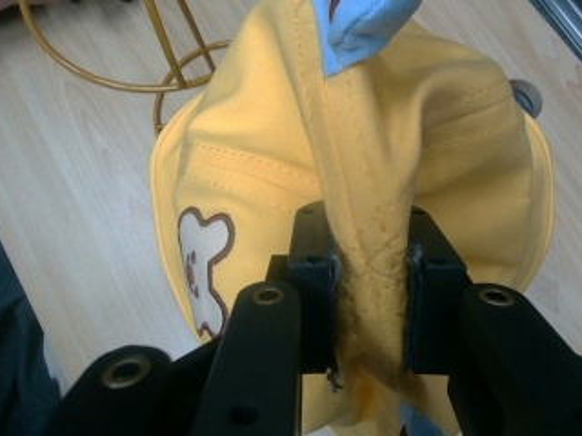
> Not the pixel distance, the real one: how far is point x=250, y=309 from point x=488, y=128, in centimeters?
9.3 cm
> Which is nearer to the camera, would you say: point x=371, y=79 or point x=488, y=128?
point x=371, y=79
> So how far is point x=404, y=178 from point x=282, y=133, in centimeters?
4.5 cm
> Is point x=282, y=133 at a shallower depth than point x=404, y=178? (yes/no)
no
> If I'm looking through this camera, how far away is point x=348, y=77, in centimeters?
7.9 cm
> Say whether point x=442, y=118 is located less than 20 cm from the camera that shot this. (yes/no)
yes
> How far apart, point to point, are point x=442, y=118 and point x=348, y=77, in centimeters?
4.2 cm
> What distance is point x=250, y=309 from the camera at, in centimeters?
6.9 cm
